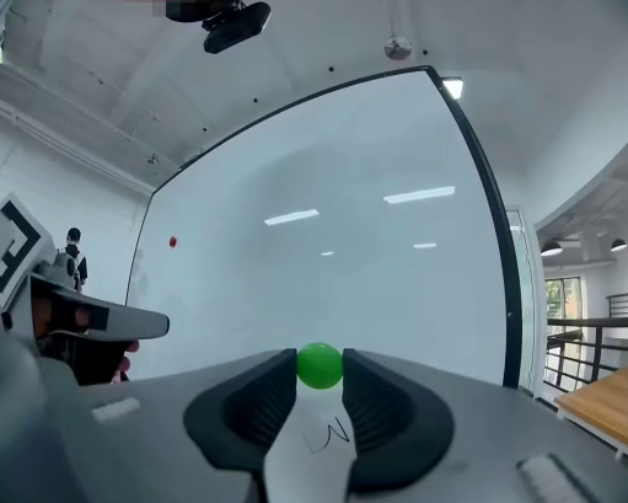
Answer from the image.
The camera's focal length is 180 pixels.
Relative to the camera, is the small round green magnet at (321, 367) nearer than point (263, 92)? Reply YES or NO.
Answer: YES.
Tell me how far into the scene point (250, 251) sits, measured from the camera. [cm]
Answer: 30.9 centimeters.
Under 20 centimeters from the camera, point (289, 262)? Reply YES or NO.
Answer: NO.
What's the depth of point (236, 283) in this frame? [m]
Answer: 0.304 meters.
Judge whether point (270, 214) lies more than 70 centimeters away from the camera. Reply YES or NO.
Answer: NO.
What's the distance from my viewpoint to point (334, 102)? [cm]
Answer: 33.0 centimeters.
